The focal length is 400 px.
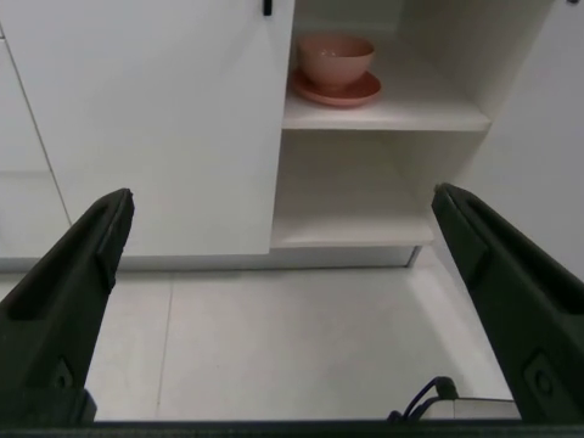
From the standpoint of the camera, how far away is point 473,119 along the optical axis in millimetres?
735

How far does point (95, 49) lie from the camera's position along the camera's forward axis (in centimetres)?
53.2

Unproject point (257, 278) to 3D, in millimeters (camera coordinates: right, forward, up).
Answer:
(-81, 909, -136)

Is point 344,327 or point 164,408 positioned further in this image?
point 344,327

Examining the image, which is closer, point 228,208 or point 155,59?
point 155,59

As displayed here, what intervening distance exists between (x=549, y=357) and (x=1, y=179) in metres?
0.781

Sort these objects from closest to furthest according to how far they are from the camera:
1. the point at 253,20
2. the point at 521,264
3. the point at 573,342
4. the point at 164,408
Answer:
the point at 573,342 < the point at 521,264 < the point at 253,20 < the point at 164,408

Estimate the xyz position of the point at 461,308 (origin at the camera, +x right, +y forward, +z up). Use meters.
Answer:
(0.378, 0.923, -0.202)

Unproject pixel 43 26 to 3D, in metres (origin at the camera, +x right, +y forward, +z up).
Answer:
(-0.330, 0.504, 0.256)

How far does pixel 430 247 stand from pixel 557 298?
3.207 ft

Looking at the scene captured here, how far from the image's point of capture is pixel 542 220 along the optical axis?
0.646 m

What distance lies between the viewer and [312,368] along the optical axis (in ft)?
2.546

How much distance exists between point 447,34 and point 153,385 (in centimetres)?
89.9

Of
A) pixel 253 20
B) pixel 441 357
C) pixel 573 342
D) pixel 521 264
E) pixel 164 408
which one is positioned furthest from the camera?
pixel 441 357

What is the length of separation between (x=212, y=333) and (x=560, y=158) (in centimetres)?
66.2

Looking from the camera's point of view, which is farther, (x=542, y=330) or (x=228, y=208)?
(x=228, y=208)

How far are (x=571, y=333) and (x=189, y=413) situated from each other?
0.720 metres

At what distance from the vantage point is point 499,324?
10.1 cm

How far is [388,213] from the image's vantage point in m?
0.946

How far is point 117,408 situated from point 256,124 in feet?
1.787

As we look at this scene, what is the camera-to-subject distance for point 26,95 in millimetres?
556

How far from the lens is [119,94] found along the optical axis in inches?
22.62

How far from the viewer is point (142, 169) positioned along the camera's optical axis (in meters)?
0.659
